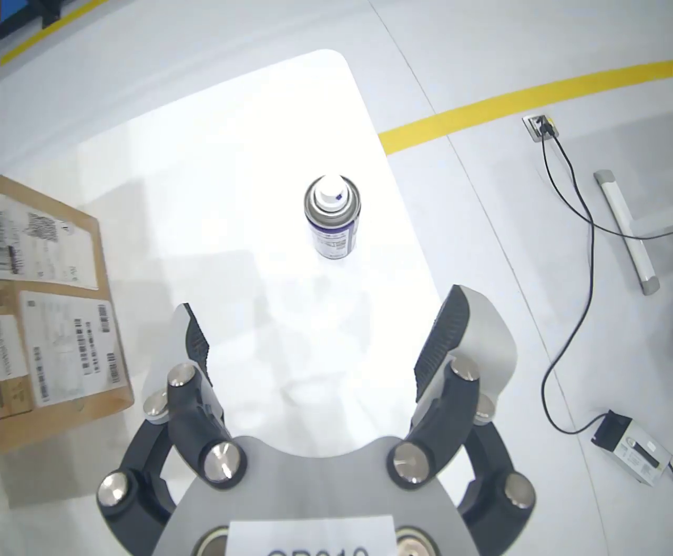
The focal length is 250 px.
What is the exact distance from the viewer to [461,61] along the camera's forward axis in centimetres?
103.6

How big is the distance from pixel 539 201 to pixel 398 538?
1.180 meters

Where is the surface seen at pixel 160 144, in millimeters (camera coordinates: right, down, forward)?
(-211, -172, 307)

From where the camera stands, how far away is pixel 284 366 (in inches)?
10.53

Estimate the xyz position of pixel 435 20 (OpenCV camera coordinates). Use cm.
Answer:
(50.3, -122.6, 108.0)

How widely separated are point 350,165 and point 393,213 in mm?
76

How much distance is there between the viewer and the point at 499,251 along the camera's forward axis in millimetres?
855

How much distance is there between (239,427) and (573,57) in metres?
1.866

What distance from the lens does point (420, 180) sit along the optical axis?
933 mm

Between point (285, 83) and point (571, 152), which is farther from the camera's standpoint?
point (571, 152)

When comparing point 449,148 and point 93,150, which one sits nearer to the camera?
point 93,150

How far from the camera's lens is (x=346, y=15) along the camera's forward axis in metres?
1.111

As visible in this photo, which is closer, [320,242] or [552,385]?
[320,242]

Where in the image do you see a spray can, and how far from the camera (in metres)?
(332,215), 0.181 metres

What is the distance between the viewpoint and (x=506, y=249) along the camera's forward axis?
85.4cm

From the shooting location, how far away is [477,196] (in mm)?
904

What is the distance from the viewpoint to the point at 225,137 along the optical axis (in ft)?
0.991

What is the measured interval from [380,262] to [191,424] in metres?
0.228
